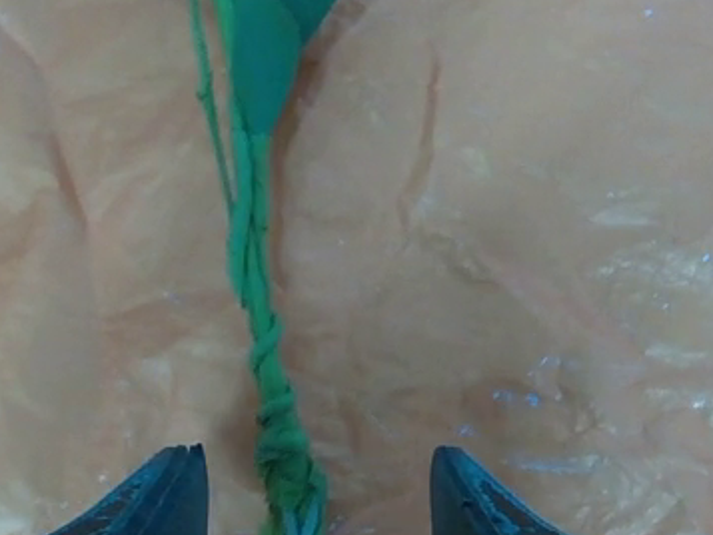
How far off is the point at x=620, y=466 from whoever took this picture?
Answer:
It's roughly 15.4 cm from the lens.
How far off is the point at x=426, y=210 from whoever took this picture?
Answer:
Depth: 16.3 cm.
Depth estimate for the point at x=558, y=444, please.
Answer:
I'd estimate 15.6 cm.
